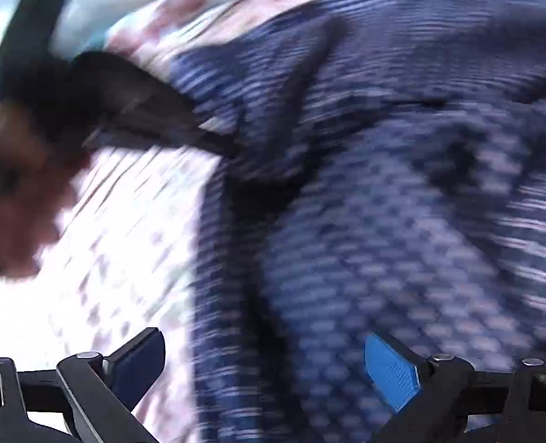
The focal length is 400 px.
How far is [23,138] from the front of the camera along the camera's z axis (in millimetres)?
192

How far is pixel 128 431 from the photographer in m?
0.062

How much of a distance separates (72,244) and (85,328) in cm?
12.0

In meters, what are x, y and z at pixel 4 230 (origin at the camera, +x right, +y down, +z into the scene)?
(-0.144, 0.002, 0.190)

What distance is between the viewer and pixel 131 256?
364 millimetres

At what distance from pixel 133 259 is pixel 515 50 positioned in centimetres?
36.3

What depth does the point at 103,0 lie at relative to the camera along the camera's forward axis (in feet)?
2.235

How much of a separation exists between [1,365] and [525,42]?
14.25 inches

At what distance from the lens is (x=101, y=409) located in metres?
0.069

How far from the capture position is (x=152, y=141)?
0.240m

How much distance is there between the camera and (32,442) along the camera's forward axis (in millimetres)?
53

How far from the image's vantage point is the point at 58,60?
20.1 cm

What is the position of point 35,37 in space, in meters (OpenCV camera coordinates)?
(-0.137, -0.109, 0.196)

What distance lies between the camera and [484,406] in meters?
0.079

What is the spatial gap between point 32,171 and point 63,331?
8.06 inches

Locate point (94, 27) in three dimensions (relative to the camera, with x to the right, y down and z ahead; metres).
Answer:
(-0.362, -0.403, 0.730)
